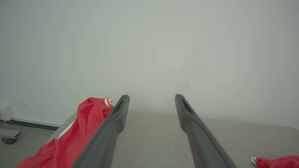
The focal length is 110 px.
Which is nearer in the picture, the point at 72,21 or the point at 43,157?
the point at 43,157

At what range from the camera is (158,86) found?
0.551 metres

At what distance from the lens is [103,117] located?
248 millimetres

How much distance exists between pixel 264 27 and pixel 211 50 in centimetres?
23.1

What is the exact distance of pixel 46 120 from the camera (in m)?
0.660

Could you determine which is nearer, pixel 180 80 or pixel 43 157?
pixel 43 157

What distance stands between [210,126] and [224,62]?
28.6 cm

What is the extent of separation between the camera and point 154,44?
476 millimetres

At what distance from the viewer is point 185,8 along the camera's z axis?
0.424 meters

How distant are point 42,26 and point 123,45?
1.140ft

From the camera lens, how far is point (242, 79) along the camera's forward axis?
1.745ft

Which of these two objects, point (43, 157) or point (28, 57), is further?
point (28, 57)

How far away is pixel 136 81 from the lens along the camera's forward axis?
1.783 feet

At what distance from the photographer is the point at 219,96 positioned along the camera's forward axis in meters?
0.570

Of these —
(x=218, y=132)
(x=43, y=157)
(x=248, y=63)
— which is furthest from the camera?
(x=248, y=63)

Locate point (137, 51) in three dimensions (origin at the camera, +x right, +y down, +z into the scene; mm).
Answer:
(-50, -126, 489)

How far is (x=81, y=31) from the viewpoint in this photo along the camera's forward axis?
1.509 feet

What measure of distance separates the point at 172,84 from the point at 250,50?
1.202 feet

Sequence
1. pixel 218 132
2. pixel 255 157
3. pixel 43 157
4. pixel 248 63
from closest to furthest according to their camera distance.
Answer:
pixel 43 157 → pixel 255 157 → pixel 218 132 → pixel 248 63

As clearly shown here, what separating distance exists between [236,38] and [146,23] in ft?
1.225

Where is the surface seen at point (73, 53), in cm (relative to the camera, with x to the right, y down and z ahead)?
(-33.3, -12.5, 49.8)

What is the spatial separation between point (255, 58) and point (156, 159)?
58.3 centimetres

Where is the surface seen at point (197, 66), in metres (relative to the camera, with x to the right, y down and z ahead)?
(0.216, -0.068, 0.509)
